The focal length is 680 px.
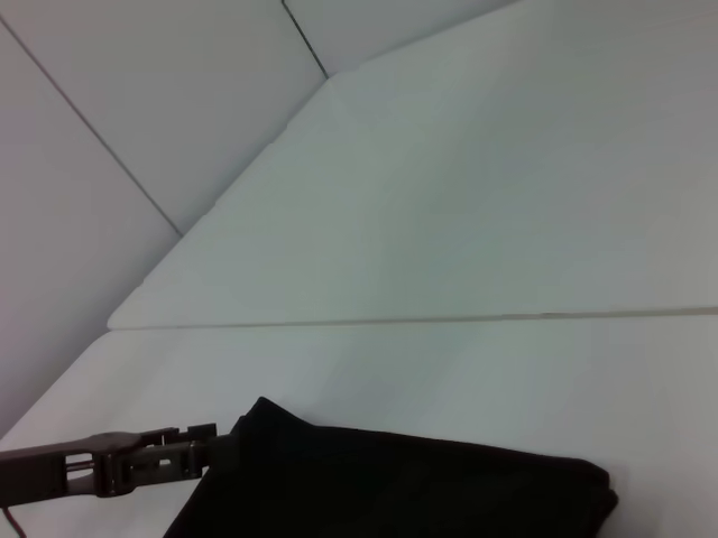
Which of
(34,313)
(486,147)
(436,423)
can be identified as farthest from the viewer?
(34,313)

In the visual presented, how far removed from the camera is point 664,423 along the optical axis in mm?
327

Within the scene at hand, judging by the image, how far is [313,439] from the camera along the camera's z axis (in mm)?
446

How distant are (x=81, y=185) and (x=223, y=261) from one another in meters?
0.224

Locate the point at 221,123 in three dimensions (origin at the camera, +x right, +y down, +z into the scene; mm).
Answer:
(-210, -215, 996)

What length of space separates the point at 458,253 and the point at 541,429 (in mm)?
198

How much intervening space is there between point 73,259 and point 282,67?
44.6cm

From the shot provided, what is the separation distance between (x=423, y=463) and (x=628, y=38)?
0.493 m

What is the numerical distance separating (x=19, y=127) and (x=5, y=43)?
9.5 centimetres

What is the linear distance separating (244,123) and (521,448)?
30.79 inches

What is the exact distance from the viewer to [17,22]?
0.794 meters

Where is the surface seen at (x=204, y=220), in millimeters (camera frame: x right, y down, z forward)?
(-220, -70, 932)

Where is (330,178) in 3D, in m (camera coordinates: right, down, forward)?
(-0.042, -0.109, 0.802)

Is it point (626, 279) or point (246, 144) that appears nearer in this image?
point (626, 279)

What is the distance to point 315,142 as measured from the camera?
36.76 inches

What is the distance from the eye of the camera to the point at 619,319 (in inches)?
15.40

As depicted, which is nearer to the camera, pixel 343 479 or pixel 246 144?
pixel 343 479

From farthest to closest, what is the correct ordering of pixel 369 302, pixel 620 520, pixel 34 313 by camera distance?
pixel 34 313, pixel 369 302, pixel 620 520

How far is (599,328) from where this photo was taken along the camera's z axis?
39.4 cm

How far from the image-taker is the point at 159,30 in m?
0.923

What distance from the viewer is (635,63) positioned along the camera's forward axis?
622 millimetres

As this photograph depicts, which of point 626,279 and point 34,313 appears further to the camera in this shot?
point 34,313

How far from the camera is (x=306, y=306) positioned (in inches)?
23.46
